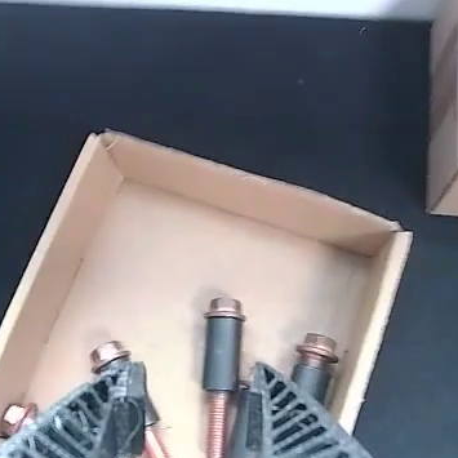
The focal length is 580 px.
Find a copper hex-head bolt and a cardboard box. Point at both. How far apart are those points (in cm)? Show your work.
Copper hex-head bolt: pixel (226, 318), depth ≈ 28.3 cm
Cardboard box: pixel (156, 229), depth ≈ 31.2 cm
Offset in the image plane ≈ 5.8 cm
Depth offset = 31.2 - 28.3 = 2.9 cm
Straight-line distance = sqrt(offset in the image plane^2 + depth offset^2) = sqrt(5.8^2 + 2.9^2) = 6.5 cm
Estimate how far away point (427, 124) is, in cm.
31.1
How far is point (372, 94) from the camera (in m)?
0.320
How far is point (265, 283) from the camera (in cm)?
29.6
